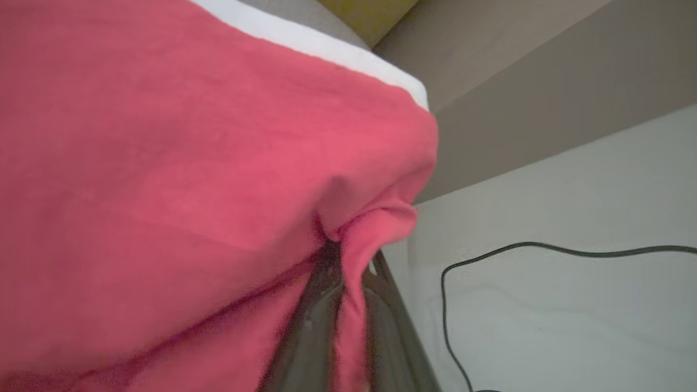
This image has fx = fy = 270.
I need to know which of the point at x=576, y=39 and the point at x=455, y=146 is farther from the camera.
(A) the point at x=576, y=39
(B) the point at x=455, y=146
-> B
Find the depth of the point at x=565, y=39.
(A) 2.6 in
(B) 5.1 in
(C) 20.3 in
(D) 10.2 in
-> D
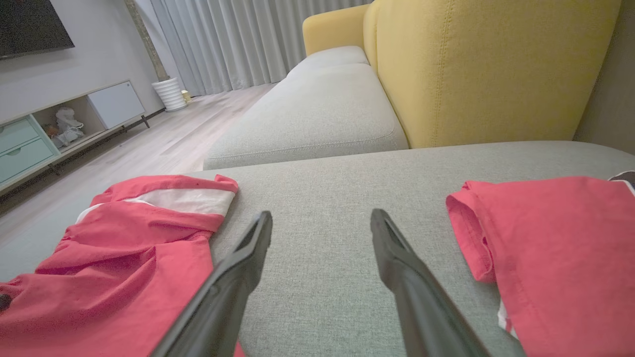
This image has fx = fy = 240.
I need to know which of the point at x=220, y=151 and the point at x=491, y=45 is farther from the camera.
(A) the point at x=491, y=45
(B) the point at x=220, y=151
-> B
Find the depth of the point at x=262, y=89.
(A) 130.6 in
(B) 228.7 in
-> A
